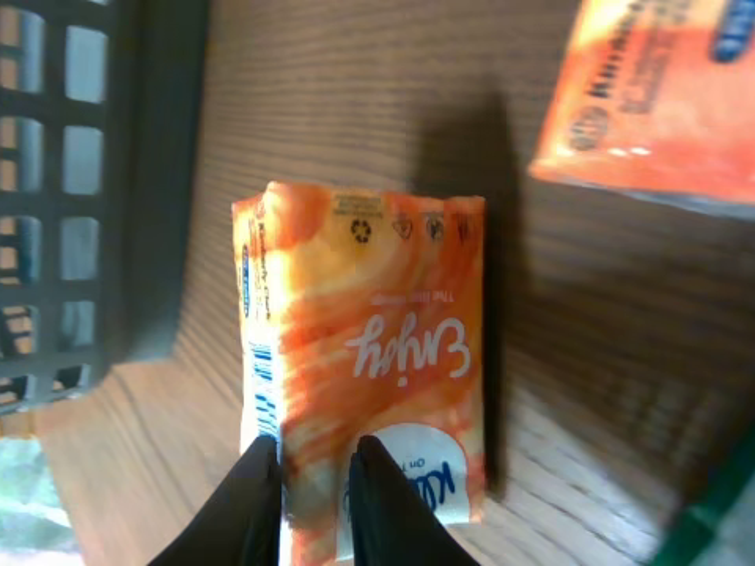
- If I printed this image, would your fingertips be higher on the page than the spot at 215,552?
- yep
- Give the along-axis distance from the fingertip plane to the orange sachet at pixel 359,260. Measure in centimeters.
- ~1.4 cm
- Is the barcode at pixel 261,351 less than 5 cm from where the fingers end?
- yep
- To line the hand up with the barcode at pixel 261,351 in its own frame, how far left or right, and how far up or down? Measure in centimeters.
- 0.7 cm to the left, then 2.1 cm up
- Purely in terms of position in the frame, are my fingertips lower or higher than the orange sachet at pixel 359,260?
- lower
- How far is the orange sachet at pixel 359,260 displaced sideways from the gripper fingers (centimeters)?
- 1.0 cm to the right
